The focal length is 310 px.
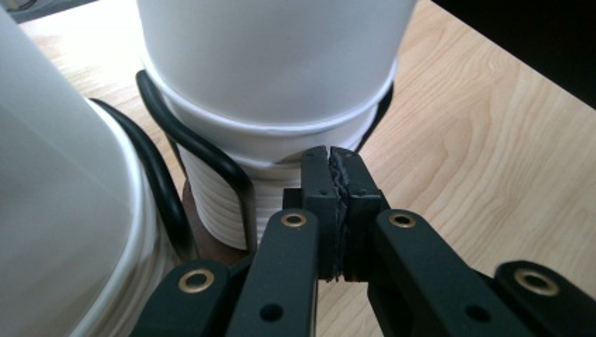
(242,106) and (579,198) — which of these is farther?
(579,198)

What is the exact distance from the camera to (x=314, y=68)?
0.082 meters

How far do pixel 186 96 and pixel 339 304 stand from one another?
0.169 m

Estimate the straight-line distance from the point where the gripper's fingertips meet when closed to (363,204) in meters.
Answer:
0.035

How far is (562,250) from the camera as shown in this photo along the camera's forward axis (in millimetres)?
252

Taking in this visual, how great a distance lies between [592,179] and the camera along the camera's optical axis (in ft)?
0.977

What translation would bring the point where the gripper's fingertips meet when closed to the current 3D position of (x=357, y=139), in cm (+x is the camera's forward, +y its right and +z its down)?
(1.6, 1.6, -2.0)

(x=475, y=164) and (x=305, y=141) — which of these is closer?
(x=305, y=141)

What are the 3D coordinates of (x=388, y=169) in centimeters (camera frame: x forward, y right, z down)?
(26.5, 7.9, 0.0)

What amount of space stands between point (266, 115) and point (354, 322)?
16.5cm

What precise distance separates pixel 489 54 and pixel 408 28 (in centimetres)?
10.7

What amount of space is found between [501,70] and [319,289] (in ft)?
1.123

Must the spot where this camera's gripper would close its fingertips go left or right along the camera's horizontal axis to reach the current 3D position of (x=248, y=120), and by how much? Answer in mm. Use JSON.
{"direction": "left", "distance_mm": 25}

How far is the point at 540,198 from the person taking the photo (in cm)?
27.5

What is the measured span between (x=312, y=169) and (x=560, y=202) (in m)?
0.304

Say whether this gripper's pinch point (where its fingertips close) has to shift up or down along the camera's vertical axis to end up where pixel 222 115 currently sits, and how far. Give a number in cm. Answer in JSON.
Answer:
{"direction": "up", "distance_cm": 2.4}

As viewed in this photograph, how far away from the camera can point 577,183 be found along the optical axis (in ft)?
0.957

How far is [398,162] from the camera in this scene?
27.1 centimetres

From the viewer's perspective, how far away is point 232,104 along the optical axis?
0.090 m

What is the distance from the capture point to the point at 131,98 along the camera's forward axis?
10.20 inches

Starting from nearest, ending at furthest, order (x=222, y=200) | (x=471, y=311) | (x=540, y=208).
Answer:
(x=471, y=311)
(x=222, y=200)
(x=540, y=208)

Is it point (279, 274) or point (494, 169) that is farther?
point (494, 169)

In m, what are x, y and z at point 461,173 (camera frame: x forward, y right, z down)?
(0.276, 0.148, 0.004)

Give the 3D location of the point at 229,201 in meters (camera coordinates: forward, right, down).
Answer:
(0.136, -0.030, 0.015)

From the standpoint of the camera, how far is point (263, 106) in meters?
0.090

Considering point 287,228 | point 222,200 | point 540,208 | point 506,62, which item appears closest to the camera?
point 287,228

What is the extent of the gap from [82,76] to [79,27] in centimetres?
6.6
